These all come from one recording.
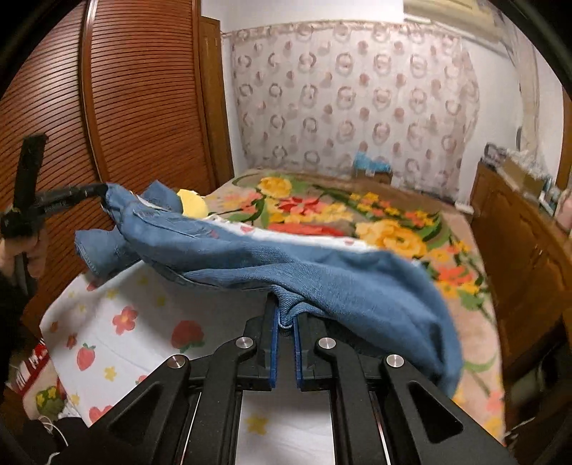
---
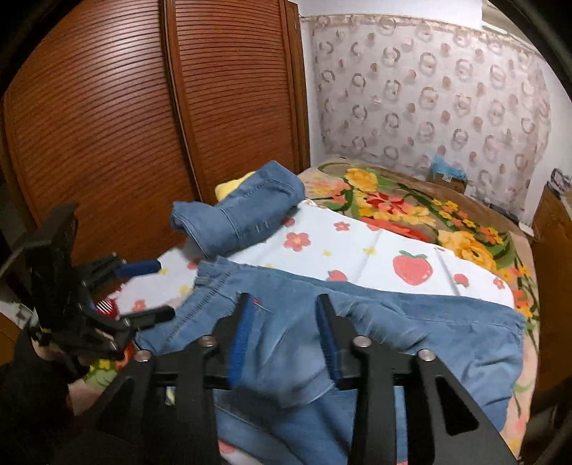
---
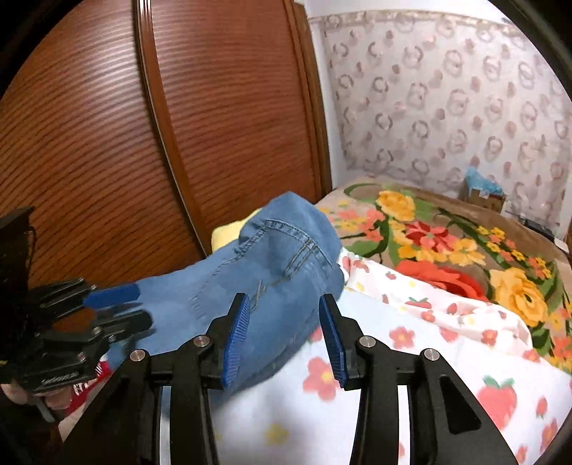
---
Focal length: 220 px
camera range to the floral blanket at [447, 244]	0.685 m
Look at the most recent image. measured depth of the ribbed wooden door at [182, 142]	0.556 m
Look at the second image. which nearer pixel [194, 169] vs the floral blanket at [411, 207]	Pixel [194, 169]
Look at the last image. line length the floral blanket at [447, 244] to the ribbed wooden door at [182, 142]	0.948 m
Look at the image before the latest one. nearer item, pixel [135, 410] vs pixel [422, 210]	Pixel [135, 410]
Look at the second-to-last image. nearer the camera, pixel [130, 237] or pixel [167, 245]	Pixel [130, 237]
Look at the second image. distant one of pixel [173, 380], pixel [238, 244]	Pixel [238, 244]
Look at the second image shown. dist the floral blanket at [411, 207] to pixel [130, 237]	1.258 m
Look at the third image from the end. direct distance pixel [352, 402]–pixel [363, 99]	2.043 m
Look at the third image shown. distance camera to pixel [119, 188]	0.471 m
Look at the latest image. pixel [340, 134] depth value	1.856 m
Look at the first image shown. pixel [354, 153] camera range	1.832 m
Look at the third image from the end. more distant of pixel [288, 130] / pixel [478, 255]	Pixel [288, 130]
